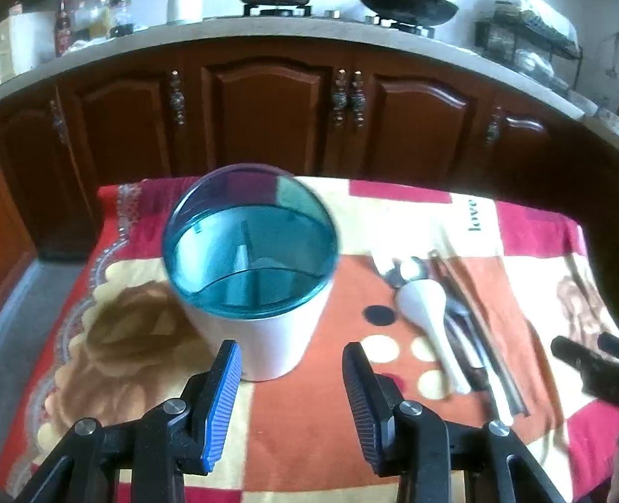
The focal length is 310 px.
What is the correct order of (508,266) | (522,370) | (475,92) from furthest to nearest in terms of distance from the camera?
(475,92) > (508,266) > (522,370)

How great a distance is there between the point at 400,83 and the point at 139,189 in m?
0.628

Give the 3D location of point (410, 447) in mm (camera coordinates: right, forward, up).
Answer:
(27, 62, -48)

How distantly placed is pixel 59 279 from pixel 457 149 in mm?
1480

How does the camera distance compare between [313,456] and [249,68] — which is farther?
[249,68]

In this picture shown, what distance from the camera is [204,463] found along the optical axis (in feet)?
0.192

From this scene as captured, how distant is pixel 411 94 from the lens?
67.0 cm

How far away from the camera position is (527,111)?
661 mm

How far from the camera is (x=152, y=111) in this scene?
0.660 m

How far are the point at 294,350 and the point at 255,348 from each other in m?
0.043

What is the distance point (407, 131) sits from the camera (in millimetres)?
737

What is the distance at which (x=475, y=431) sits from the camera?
6.9 cm

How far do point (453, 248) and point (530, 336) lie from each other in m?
0.163

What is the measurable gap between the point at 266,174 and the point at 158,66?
61.9cm

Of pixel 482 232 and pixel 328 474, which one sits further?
pixel 482 232

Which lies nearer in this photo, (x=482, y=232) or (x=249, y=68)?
(x=482, y=232)

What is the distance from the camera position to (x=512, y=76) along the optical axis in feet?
1.919

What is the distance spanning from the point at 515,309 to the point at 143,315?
0.455 metres

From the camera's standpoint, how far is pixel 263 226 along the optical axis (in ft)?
0.825

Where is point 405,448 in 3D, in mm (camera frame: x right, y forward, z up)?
(26, 65, -51)

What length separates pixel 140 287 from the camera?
31.5cm

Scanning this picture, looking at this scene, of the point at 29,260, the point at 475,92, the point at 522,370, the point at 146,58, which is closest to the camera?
the point at 522,370

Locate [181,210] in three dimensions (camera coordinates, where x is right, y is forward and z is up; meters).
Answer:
(-0.092, 0.207, 0.031)
